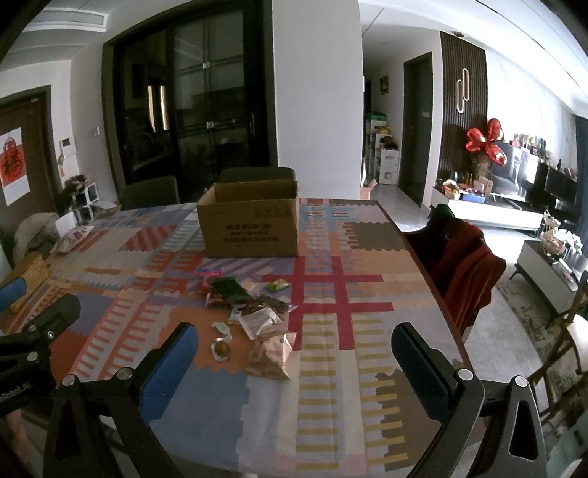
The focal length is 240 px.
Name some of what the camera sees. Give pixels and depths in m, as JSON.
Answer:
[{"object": "crinkly tan bag", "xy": [270, 355], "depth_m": 0.299}, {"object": "table", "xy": [330, 391], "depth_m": 0.274}, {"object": "white sachet", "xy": [259, 321], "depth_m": 0.369}, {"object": "open cardboard box", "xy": [249, 227], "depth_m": 0.527}]

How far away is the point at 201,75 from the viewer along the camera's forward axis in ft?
4.487

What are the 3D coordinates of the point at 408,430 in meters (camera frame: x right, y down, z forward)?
(0.152, 0.248, 0.202)

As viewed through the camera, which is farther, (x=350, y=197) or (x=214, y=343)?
(x=350, y=197)

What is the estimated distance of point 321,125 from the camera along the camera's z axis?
147.4 centimetres

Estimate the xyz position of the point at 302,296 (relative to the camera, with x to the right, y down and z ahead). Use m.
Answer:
(0.017, 0.113, 0.449)

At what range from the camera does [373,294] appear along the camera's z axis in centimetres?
44.4

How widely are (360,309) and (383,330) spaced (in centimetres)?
6.2

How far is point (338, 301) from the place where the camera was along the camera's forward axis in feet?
1.424

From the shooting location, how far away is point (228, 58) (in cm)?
130.8

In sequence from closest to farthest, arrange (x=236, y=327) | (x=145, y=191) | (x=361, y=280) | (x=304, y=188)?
(x=236, y=327), (x=361, y=280), (x=145, y=191), (x=304, y=188)

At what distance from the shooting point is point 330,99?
4.521 ft

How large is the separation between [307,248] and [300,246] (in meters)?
0.022

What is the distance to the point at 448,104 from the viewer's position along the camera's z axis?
182.3 centimetres

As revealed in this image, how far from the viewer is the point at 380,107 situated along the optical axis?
3.756 m

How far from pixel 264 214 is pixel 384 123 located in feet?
13.414

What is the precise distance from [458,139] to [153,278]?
292.8 cm

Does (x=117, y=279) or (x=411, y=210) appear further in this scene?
(x=411, y=210)
